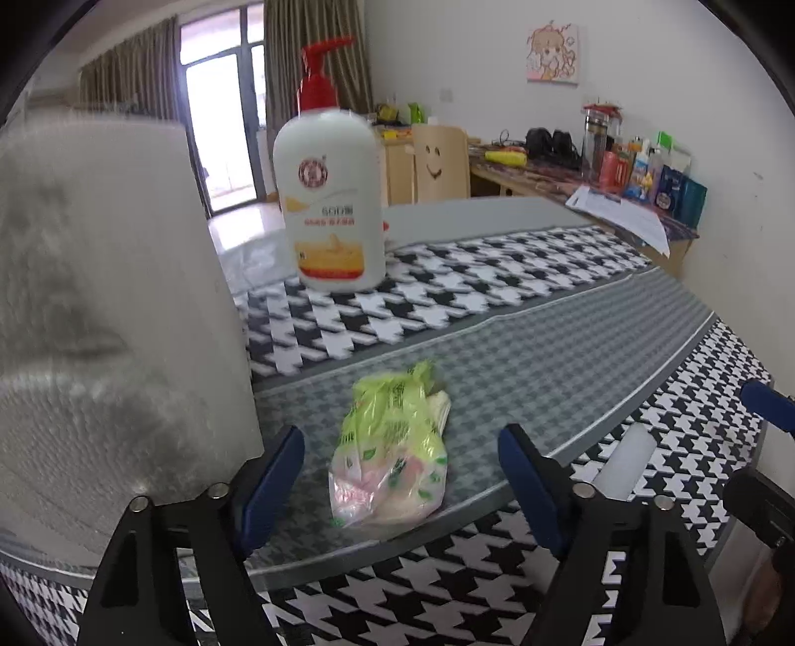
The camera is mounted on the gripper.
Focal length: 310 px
Please estimate how far the pump bottle at (330, 203) lies from the cloth at (546, 358).
=> Approximately 18.2cm
Edge to edge, how wide is the green packet at (392, 447)?
=> Approximately 4.4cm
Estimate how far from the lens the pump bottle at (330, 203) is.
=> Approximately 19.2cm
Camera-to-green packet at (392, 447) range?
=> Approximately 11.7cm
quick check: the cloth at (546, 358) or the white tube at (623, 462) closer to cam?
=> The white tube
